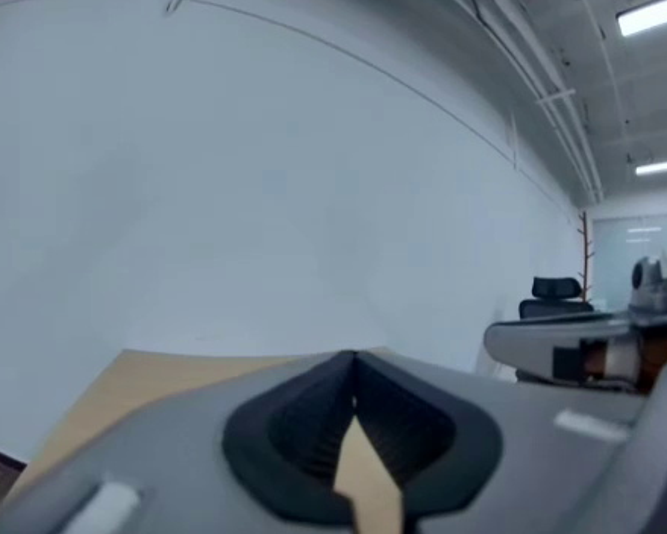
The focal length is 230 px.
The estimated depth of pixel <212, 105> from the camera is 0.630 meters.
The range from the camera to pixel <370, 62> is 0.893 meters.
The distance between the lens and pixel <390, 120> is 0.959 meters.
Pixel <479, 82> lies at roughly 1.377 meters from the camera.
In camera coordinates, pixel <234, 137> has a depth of 0.678 meters.
